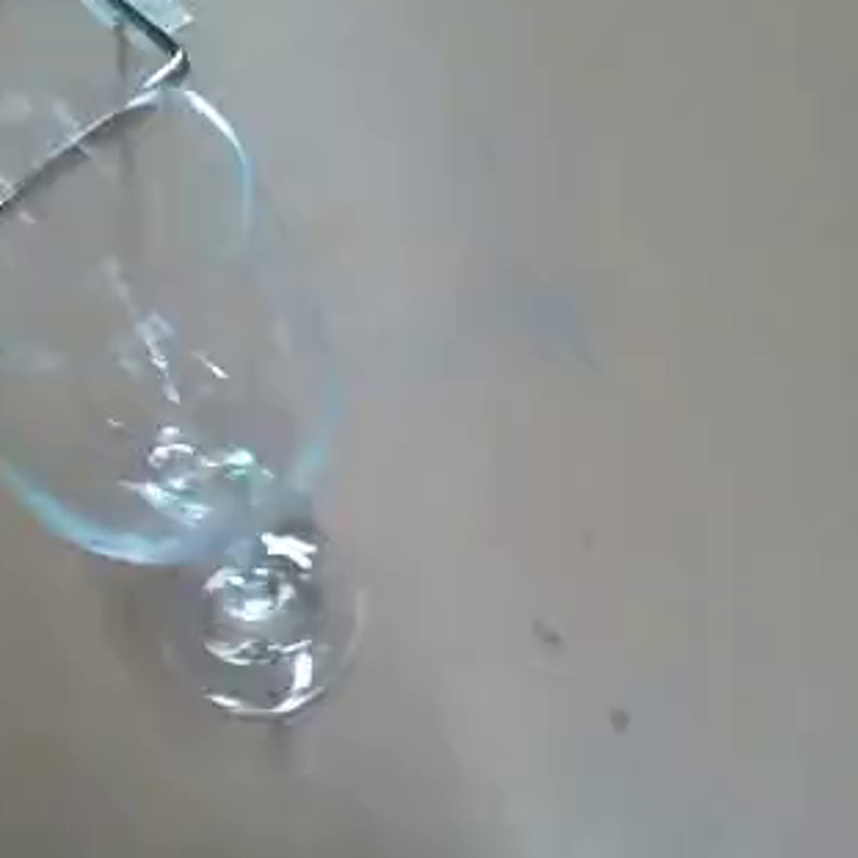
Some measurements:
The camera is 335 millimetres above the work surface.
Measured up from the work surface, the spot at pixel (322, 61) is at 0 millimetres.
